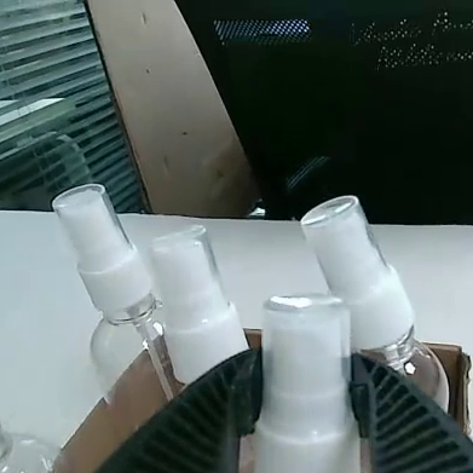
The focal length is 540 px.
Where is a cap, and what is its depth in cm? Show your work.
Position in the image: (111, 269)
Endpoints: (71, 189), (129, 305)
Size in pixels = √((129 − 71)² + (305 − 189)²) = 130 px
True size ≈ 4.6 cm
Distance from the camera = focal length × true size / size in pixels = 540 × 4.6 / 130 = 19.1 cm
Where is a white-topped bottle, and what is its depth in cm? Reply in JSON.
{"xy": [126, 345], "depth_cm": 21.0}
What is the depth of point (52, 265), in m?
0.465
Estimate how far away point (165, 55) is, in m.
1.089
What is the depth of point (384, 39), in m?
0.464
